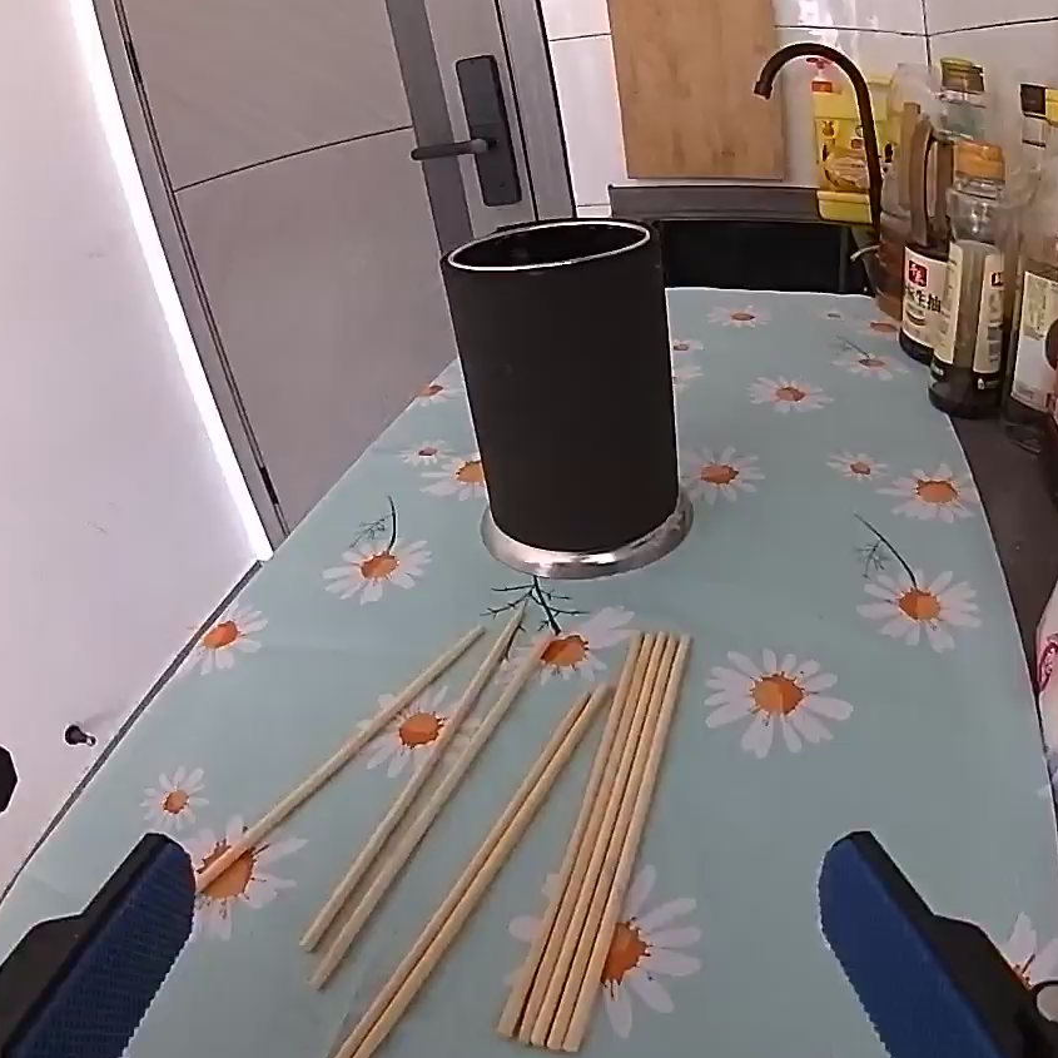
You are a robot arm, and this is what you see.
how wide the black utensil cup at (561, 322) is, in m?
roughly 0.100 meters
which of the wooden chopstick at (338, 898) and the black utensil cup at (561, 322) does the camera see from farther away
the black utensil cup
